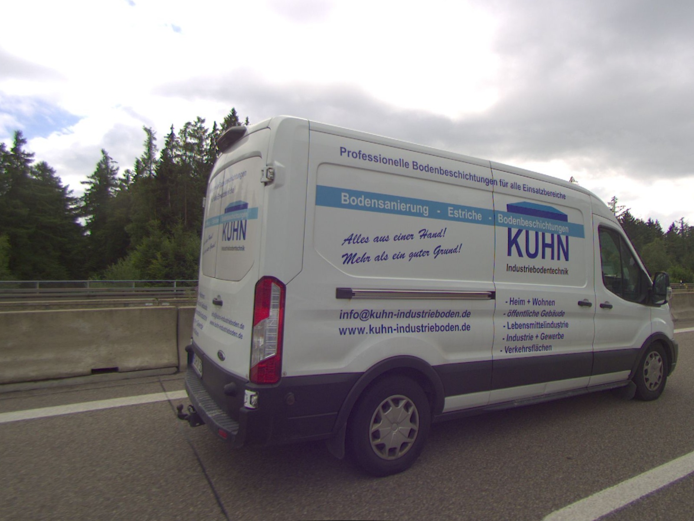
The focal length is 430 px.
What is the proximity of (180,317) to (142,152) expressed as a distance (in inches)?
33.8

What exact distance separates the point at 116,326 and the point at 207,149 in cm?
104

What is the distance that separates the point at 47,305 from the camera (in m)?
2.04

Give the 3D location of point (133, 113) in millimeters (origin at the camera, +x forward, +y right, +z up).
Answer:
(2246, -1117, 739)

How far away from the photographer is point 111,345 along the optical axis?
84.8 inches

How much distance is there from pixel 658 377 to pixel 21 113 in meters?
7.27

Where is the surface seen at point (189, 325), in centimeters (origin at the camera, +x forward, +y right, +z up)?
(235, -87, -35)

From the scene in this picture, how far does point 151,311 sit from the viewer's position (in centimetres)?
224

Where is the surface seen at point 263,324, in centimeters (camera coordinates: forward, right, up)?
(257, -50, -37)

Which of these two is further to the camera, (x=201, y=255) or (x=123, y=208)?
(x=201, y=255)

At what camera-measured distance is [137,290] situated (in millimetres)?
2207

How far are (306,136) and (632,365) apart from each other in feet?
20.6

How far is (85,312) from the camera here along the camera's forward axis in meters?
2.07

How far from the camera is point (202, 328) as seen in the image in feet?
7.82

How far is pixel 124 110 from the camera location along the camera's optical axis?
225 centimetres

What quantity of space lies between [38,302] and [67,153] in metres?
0.70

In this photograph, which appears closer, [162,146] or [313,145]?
[162,146]

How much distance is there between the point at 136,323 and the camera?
2208mm

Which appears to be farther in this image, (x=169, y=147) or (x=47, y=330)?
(x=169, y=147)

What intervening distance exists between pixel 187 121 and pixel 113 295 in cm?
99

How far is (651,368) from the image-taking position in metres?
6.34
